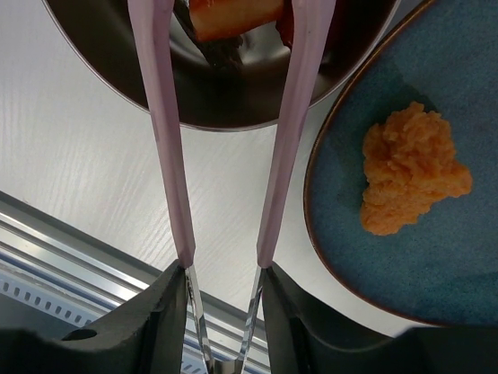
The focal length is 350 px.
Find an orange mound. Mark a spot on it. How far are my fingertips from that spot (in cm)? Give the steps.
Where the fingertips would meet: pixel (224, 265), depth ≈ 14.9 cm
Orange mound: pixel (414, 171), depth ≈ 13.4 cm
Forward = object depth − fingertip depth = 13.4 − 14.9 = -1.5 cm
Right of the fingertips ≈ 7.3 cm
Down from the fingertips ≈ -3.8 cm
Total distance = √(forward² + right² + down²) = √((-1.5)² + 7.3² + (-3.8)²) = 8.4 cm
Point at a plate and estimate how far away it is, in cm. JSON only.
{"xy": [441, 271], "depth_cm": 21.2}
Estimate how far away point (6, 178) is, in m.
0.246
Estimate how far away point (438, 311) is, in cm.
22.1
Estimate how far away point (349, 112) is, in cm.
14.6
